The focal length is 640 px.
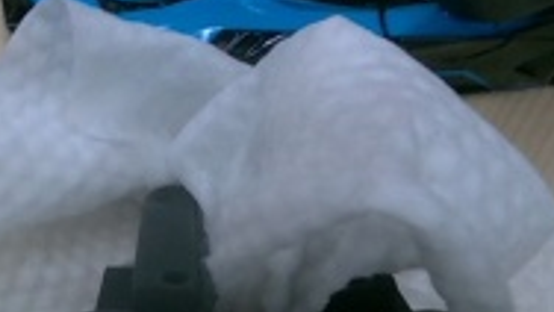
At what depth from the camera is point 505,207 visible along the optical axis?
65mm

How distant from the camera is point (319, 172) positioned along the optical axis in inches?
2.67

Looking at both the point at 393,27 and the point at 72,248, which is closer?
the point at 72,248

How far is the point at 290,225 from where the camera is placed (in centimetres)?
6.8

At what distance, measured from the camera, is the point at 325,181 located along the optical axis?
67 mm

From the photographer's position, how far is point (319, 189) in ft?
0.220

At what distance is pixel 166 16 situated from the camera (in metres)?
0.107

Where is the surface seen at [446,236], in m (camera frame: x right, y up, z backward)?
(0.016, -0.008, -0.064)

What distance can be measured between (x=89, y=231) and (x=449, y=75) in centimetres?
8.2

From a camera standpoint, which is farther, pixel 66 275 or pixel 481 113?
pixel 481 113

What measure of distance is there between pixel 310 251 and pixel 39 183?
3.4 cm

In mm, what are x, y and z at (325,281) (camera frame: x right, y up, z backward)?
(5, -13, -69)

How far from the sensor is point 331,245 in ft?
0.220

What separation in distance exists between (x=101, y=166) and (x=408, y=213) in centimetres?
3.8

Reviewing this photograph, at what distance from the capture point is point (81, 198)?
7.8 centimetres

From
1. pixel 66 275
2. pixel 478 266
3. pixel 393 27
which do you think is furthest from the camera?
pixel 393 27
